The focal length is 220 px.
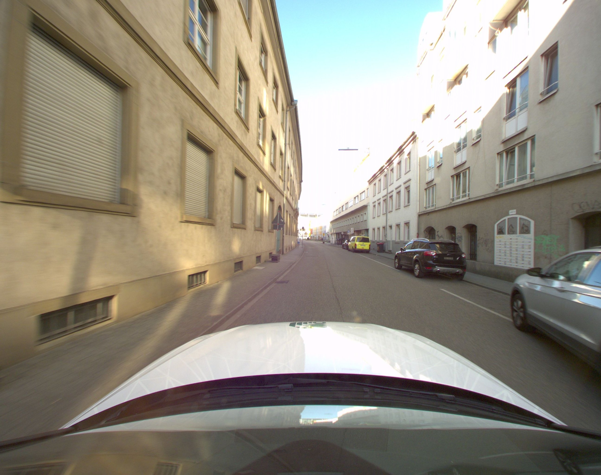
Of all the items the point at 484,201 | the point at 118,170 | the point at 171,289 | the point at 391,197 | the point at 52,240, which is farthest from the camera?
the point at 391,197

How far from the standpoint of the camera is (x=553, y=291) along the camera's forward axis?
9.69 feet

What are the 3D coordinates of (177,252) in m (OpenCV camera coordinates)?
(-2.97, 0.37, 5.24)

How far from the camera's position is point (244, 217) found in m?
9.72

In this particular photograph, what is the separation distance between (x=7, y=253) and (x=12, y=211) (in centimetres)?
46

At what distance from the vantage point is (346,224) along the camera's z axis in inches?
1827

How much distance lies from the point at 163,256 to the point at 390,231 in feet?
75.6

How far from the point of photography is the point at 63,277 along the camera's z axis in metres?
3.00

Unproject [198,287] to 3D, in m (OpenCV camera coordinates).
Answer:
(-2.89, 1.38, 6.11)

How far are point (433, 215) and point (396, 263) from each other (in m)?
5.16

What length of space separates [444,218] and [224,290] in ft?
43.1

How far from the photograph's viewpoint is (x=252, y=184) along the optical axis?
10.6 metres

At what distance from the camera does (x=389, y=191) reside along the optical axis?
24310 mm

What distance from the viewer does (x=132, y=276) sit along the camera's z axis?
4.05 m

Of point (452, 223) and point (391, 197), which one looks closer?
point (452, 223)

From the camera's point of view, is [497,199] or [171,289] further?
[497,199]

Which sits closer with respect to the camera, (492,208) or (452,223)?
(492,208)

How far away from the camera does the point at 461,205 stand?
11927 millimetres

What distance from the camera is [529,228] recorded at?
25.8 feet

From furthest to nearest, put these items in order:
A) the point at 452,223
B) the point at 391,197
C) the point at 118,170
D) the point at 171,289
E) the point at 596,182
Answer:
the point at 391,197
the point at 452,223
the point at 596,182
the point at 171,289
the point at 118,170

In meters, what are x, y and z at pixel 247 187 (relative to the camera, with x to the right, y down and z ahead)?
(-2.52, -2.12, 9.88)

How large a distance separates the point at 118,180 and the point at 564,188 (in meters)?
11.5

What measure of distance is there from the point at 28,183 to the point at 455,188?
1548 centimetres
